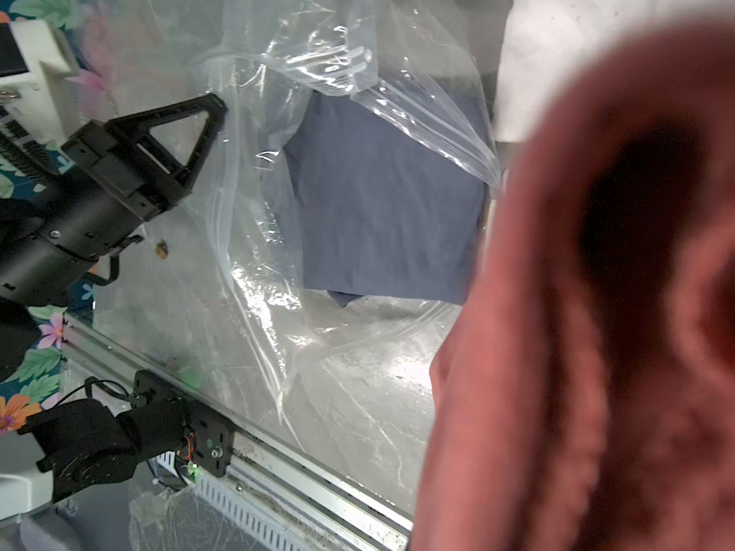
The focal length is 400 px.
Q: Distance of the surface at (x=313, y=439) relative to the surface at (x=443, y=213)? A rough figure will do.
A: Around 0.29 meters, point to point.
Q: Tell me whether the surface at (x=433, y=520) is closer to the camera than the surface at (x=313, y=439). Return a boolean.
A: True
Q: Is the surface at (x=443, y=213) nearer the camera than the surface at (x=58, y=457), or is it the reverse?
A: The surface at (x=443, y=213) sits closer.
